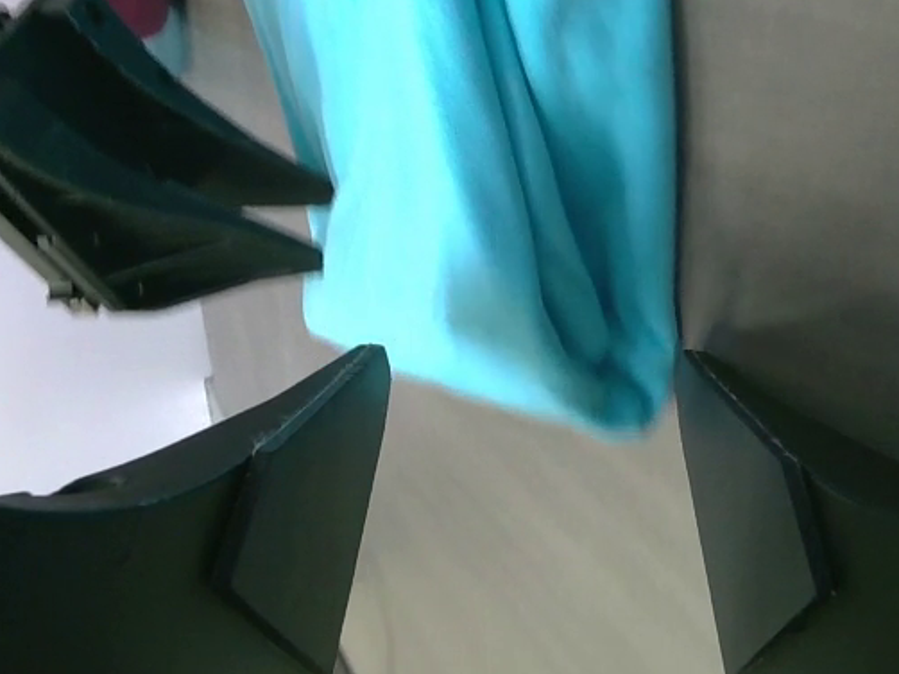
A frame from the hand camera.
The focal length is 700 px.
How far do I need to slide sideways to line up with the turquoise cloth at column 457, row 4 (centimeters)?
Left by 1.6 centimeters.
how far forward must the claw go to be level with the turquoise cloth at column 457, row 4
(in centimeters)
5.9 centimeters.
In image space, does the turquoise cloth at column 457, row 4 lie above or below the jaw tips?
Above.
